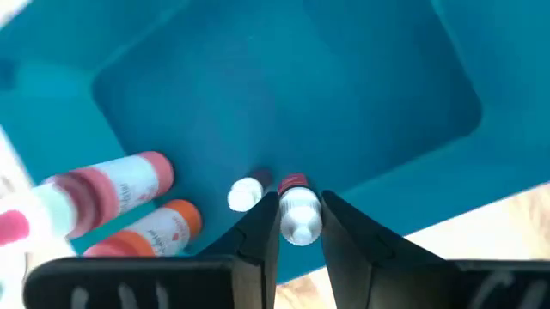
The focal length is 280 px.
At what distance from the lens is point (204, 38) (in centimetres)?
18.8

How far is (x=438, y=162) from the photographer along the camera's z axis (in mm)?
168

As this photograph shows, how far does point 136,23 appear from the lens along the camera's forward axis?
188mm

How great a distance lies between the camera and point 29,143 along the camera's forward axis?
0.525 ft

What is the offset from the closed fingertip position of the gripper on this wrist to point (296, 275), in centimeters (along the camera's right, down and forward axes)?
(-0.1, 3.8, 2.3)

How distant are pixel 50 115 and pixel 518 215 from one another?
0.30 metres

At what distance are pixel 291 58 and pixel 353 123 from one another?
57 millimetres

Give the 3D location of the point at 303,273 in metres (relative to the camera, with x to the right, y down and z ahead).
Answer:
(0.013, 0.055, 0.132)

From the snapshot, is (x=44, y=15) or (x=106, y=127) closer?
(x=44, y=15)

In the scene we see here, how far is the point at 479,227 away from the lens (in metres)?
0.17

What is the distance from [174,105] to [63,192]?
94 mm

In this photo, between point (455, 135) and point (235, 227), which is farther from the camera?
point (455, 135)

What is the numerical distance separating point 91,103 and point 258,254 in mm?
213

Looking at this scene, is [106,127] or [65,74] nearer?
[65,74]

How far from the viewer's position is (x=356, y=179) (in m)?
0.18

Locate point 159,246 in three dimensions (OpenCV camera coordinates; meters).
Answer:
(-0.069, 0.052, 0.161)

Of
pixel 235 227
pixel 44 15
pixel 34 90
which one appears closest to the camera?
pixel 235 227

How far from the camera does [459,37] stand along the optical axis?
155 millimetres

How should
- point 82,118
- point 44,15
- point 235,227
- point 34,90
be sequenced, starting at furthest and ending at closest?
point 82,118 > point 34,90 > point 44,15 > point 235,227

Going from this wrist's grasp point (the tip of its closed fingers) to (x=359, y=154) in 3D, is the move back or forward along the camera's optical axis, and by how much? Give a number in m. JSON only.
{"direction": "forward", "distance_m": 0.072}

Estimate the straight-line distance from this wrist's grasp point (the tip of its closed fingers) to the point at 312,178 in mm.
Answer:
83

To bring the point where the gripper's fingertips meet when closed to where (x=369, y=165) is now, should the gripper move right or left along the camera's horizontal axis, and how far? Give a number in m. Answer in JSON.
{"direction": "right", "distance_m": 0.050}

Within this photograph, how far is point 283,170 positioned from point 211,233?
0.249ft

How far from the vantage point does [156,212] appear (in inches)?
7.22

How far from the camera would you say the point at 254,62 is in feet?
0.60

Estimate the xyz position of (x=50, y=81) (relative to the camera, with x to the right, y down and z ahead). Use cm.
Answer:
(-15.2, -5.0, 18.4)
